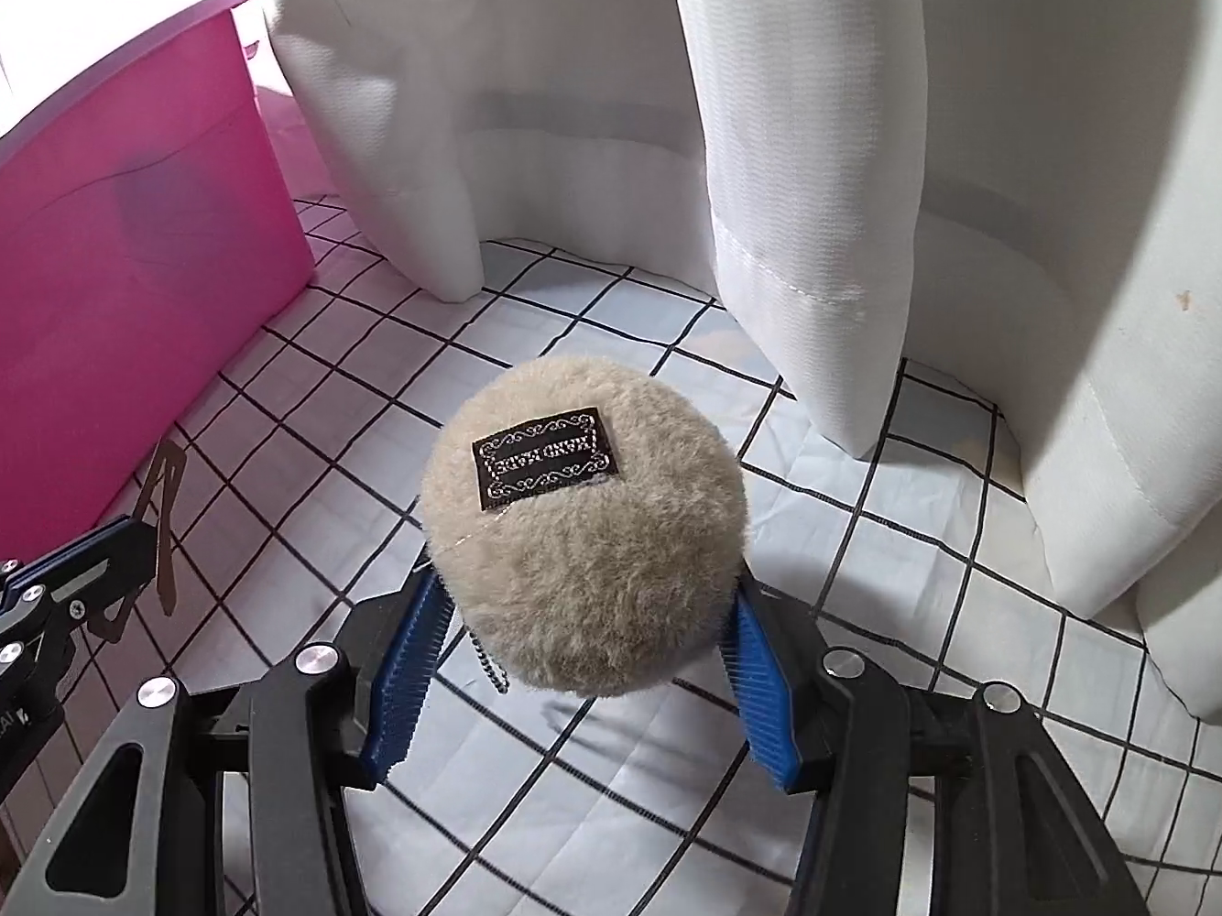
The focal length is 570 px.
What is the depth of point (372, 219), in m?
0.257
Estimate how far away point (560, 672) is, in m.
0.085
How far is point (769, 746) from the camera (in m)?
0.070
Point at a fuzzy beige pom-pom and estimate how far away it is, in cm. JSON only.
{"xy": [586, 559], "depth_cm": 8.8}
